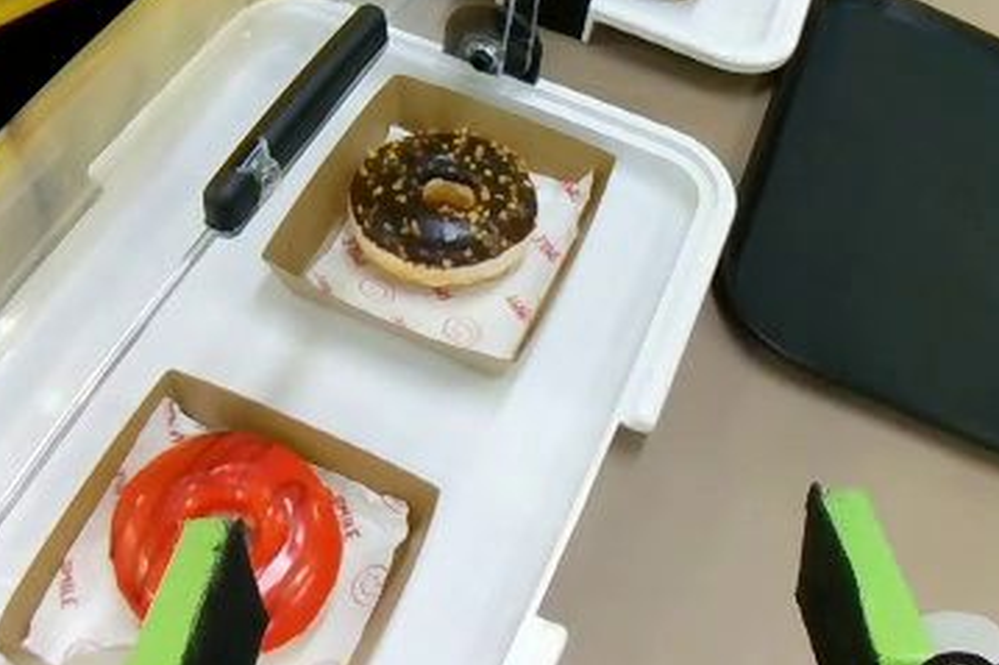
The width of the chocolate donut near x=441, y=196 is 9.1 cm.
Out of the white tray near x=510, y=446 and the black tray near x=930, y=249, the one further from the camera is the black tray.
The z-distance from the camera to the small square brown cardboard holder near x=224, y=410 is 41.6 cm.
